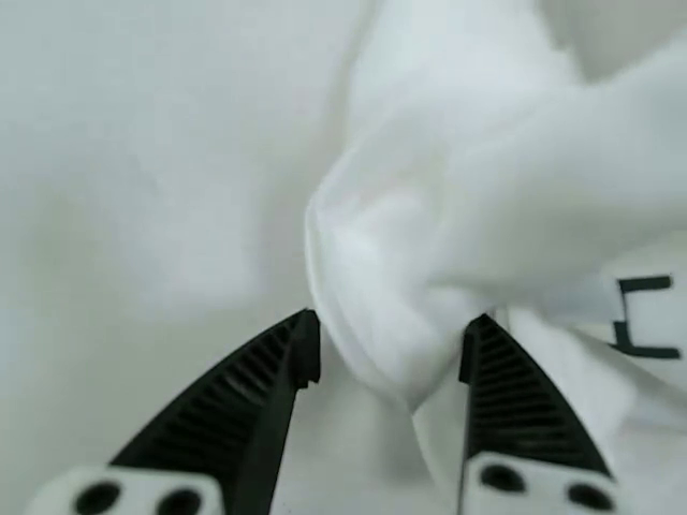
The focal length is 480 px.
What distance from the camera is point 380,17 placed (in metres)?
0.12

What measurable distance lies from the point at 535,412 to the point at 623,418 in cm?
6.6

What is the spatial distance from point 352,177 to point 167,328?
0.08 metres

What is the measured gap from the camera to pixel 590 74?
0.12 meters

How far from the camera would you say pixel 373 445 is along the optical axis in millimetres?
164

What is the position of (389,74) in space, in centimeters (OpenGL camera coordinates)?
(1.2, 4.7, -12.4)

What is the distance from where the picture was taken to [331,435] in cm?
16.4

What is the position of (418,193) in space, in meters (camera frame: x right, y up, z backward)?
(0.020, 0.017, -0.128)

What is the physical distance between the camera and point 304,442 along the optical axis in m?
0.17

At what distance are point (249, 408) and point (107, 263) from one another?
0.08 metres

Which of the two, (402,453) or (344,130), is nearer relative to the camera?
(344,130)

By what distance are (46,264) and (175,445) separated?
0.10 metres

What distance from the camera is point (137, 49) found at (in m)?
0.13

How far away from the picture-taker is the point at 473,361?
0.11m

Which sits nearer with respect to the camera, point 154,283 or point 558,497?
point 558,497

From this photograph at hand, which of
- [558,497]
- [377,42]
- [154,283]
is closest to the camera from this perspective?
[558,497]

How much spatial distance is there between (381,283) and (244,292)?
0.04 metres

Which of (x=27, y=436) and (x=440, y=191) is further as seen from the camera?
(x=27, y=436)

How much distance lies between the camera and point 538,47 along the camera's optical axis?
0.12 metres

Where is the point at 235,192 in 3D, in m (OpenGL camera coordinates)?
(-0.031, 0.019, -0.139)

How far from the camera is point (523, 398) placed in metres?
0.10

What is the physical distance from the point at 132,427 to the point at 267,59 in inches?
5.22

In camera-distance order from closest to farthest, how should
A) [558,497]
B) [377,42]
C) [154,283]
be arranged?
[558,497] → [377,42] → [154,283]
